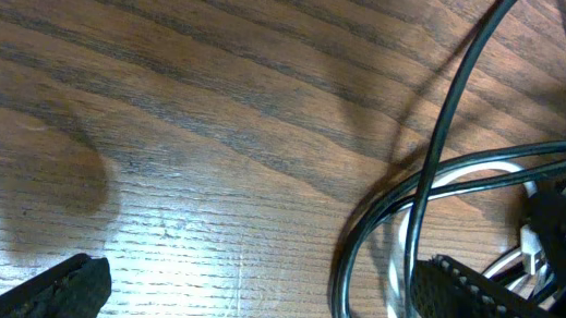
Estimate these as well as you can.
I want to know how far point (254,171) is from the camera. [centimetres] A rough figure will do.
Looks like 12 cm.
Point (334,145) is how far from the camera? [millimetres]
Its depth is about 130 mm.
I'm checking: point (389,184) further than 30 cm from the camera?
No
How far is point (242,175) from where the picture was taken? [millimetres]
Estimated at 121 mm.
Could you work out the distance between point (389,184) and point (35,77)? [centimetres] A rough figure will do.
Somewhere around 13 cm.
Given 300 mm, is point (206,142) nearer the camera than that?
Yes
